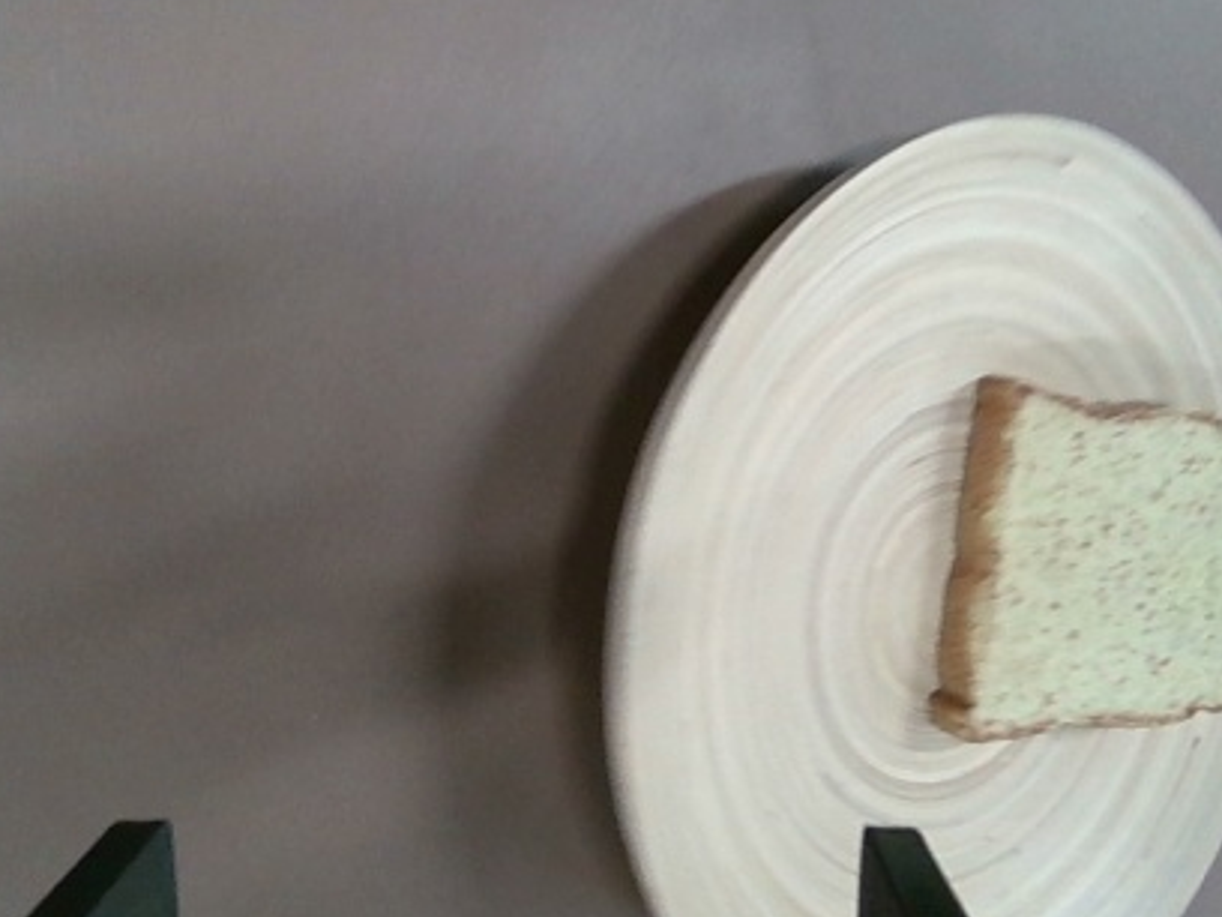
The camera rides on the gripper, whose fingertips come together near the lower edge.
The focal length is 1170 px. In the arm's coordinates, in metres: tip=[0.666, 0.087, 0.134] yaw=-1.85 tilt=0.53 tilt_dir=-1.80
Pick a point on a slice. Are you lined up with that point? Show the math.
Slice: at (1130, 546)
Going straight down, the gripper lands at: (265, 685)
Offset right in the image: about 0.282 m
Offset up in the image: about 0.013 m
Image right, in the arm's axes = (cos(yaw), sin(yaw)) = (cos(-1.85), sin(-1.85)) = (-0.276, -0.961)
Image up, in the arm's axes = (-sin(yaw), cos(yaw)) = (0.961, -0.276)
Move = offset right * image right + offset up * image up = 0.282 * (-0.276, -0.961) + 0.013 * (0.961, -0.276) = (-0.065, -0.275) m
New position = tip + move = (0.666, 0.087) + (-0.065, -0.275) = (0.601, -0.188) m
Length of the move = sqrt((-0.065)^2 + (-0.275)^2) = 0.283 m
Lined up (within 0.02 m)? 0.283 >= 0.02, so no
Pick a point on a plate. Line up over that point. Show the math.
Plate: at (1022, 247)
Going straight down, the gripper lands at: (265, 685)
Offset right in the image: about 0.232 m
Offset up in the image: about 0.112 m
Image right, in the arm's axes = (cos(yaw), sin(yaw)) = (cos(-1.85), sin(-1.85)) = (-0.276, -0.961)
Image up, in the arm's axes = (-sin(yaw), cos(yaw)) = (0.961, -0.276)
Move = offset right * image right + offset up * image up = 0.232 * (-0.276, -0.961) + 0.112 * (0.961, -0.276) = (0.044, -0.254) m
New position = tip + move = (0.666, 0.087) + (0.044, -0.254) = (0.710, -0.167) m
Length of the move = sqrt(0.044^2 + (-0.254)^2) = 0.258 m
Lined up to begin with (within 0.02 m)? 0.258 >= 0.02, so no
